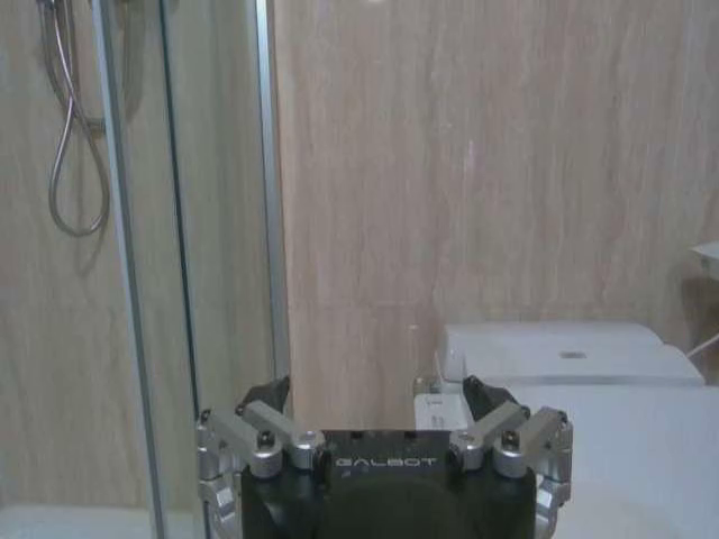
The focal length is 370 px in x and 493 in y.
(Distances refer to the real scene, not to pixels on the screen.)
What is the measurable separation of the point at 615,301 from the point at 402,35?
0.674 m

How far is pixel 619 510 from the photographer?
0.449m

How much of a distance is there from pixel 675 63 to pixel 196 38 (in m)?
0.960

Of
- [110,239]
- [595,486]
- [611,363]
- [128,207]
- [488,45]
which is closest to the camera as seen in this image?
[128,207]

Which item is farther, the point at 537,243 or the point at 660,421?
the point at 537,243

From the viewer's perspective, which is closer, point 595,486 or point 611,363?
point 595,486

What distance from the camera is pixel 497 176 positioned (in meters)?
0.842

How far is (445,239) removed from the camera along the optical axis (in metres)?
0.863

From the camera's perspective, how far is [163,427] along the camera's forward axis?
0.443 m

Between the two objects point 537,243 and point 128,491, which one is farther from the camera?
point 128,491

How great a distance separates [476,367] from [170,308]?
47.8 cm

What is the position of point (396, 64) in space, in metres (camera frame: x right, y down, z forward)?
(0.079, -0.362, 0.839)

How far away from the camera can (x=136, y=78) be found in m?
0.459

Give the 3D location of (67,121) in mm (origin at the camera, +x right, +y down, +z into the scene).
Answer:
(-710, -275, 878)

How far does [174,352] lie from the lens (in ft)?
1.450

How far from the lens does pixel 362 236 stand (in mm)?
874

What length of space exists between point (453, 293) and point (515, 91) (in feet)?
1.222

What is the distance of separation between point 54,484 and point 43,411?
0.536 ft

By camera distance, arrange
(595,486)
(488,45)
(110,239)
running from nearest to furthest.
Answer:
1. (595,486)
2. (488,45)
3. (110,239)

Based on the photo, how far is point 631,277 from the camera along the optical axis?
2.714 ft

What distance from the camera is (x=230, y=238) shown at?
703 millimetres

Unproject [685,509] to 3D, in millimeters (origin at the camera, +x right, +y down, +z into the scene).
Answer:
(394, 215, 439)
